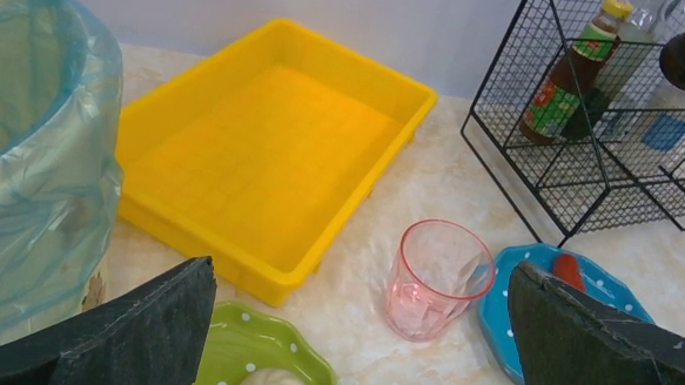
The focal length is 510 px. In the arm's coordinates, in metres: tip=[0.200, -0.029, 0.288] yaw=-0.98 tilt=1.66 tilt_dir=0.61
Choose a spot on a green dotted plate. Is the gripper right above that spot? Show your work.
Green dotted plate: at (302, 367)
Where the gripper would land: below the picture
Error right in the picture ≈ 0.017 m
Error up in the picture ≈ 0.108 m
Picture right, in the arm's axes = (cos(yaw), sin(yaw)) = (cos(-0.98), sin(-0.98)) = (0.557, -0.830)
Picture up, in the arm's axes = (-sin(yaw), cos(yaw)) = (0.830, 0.557)
Move = error right × picture right + error up × picture up = 0.017 × (0.557, -0.830) + 0.108 × (0.830, 0.557) = (0.099, 0.046) m
New position = tip + move = (0.200, -0.029) + (0.099, 0.046) = (0.299, 0.017) m
Distance to move = √(0.099² + 0.046²) = 0.109 m
Lined up (within 0.02 m)? 0.109 ≥ 0.02, so no
